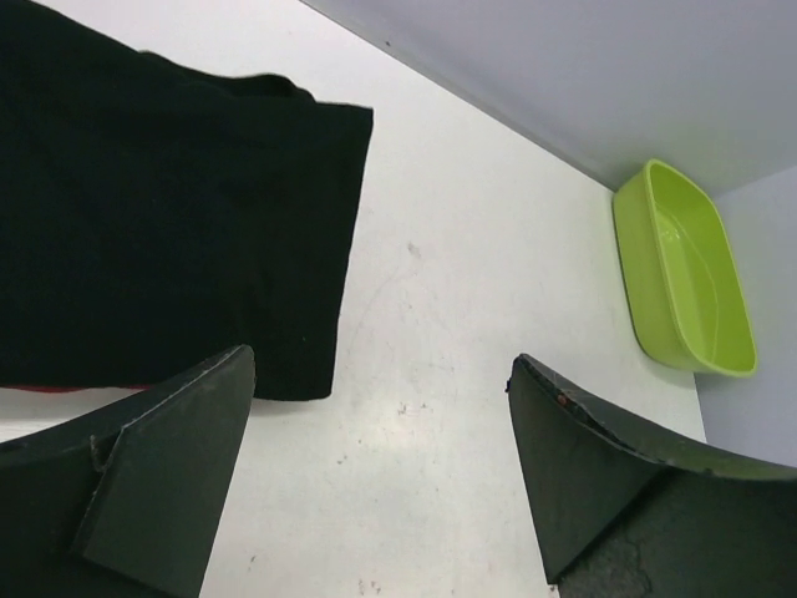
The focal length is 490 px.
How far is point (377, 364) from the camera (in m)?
0.465
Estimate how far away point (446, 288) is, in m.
0.548
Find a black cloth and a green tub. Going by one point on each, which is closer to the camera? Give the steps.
Black cloth: at (178, 202), depth ≈ 31.6 cm
Green tub: at (690, 318), depth ≈ 90.1 cm
Compare the depths: 31.6 < 90.1
Closer to the camera: black cloth
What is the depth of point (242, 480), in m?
0.364
